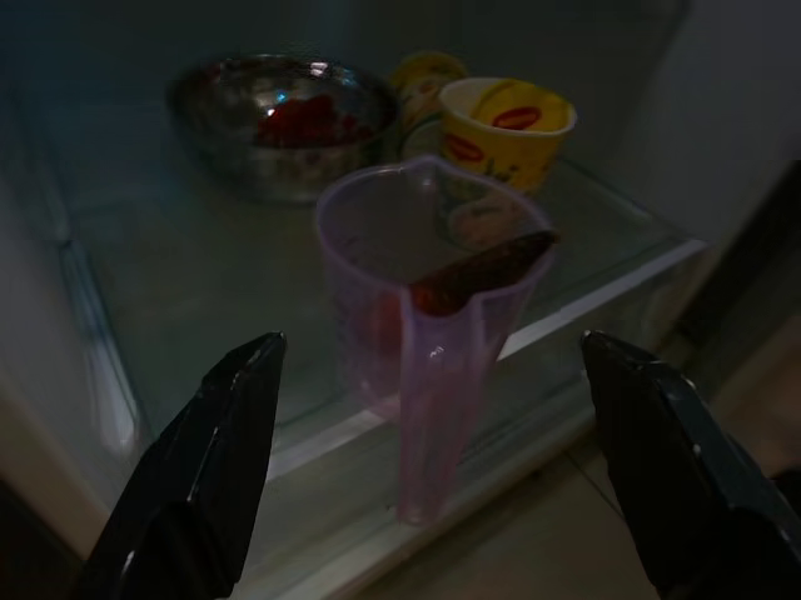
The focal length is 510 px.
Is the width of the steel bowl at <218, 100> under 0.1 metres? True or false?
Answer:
False
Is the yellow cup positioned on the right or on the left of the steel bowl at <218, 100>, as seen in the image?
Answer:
Right
